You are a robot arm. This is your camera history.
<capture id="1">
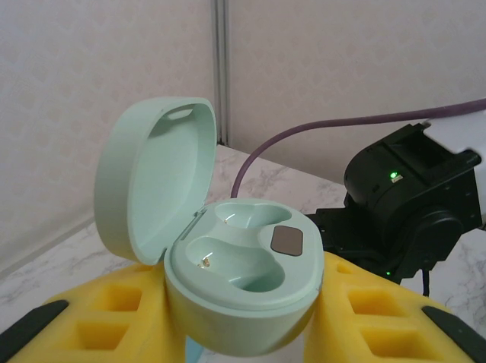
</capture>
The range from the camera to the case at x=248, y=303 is six centimetres.
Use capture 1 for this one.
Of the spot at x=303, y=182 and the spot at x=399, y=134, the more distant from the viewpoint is the spot at x=303, y=182.
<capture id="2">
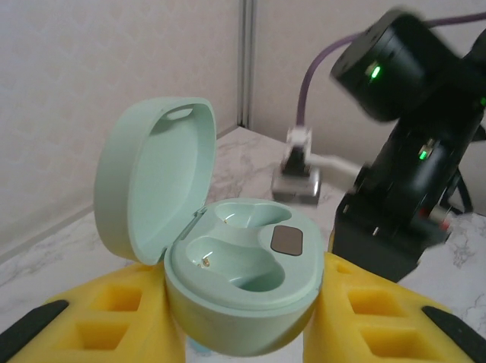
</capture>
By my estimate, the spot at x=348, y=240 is twenty-one centimetres from the camera.
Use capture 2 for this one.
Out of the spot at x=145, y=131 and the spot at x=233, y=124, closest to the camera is the spot at x=145, y=131.
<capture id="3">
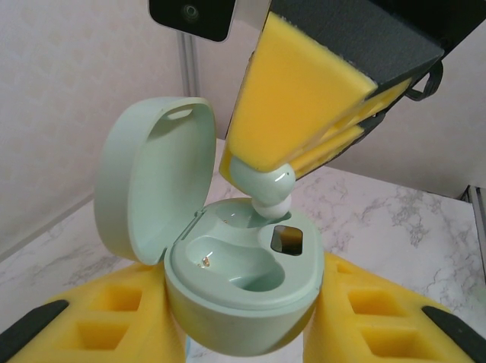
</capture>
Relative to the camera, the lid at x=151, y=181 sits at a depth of eight centimetres.
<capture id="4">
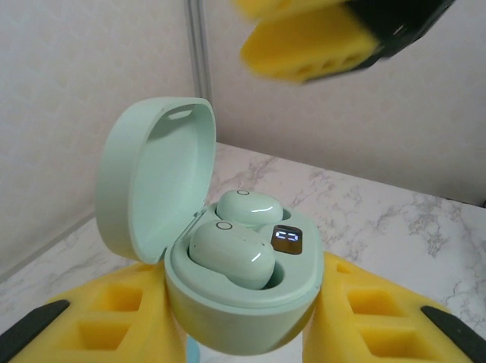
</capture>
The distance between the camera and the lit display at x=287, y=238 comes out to eight centimetres.
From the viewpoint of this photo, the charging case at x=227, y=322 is six centimetres away.
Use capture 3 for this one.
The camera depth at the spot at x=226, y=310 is six centimetres.
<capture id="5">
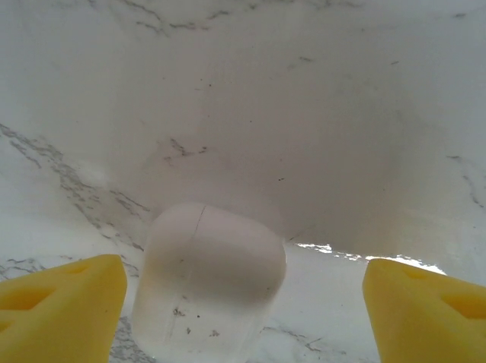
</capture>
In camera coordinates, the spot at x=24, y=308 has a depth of six centimetres.
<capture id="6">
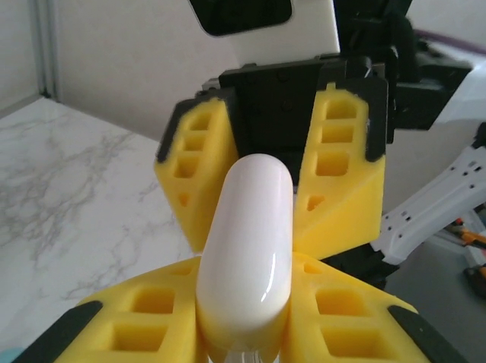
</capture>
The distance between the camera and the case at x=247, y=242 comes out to seven centimetres.
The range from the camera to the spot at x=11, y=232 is forty-four centimetres.
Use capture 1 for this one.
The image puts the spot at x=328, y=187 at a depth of seventy-four centimetres.
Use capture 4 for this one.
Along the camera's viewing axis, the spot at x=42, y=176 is fifty-three centimetres out.
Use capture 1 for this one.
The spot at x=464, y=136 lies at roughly nineteen centimetres from the camera.
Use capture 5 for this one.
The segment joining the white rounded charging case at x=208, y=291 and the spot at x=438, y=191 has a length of eight centimetres.
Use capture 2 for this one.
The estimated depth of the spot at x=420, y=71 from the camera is twenty-one centimetres.
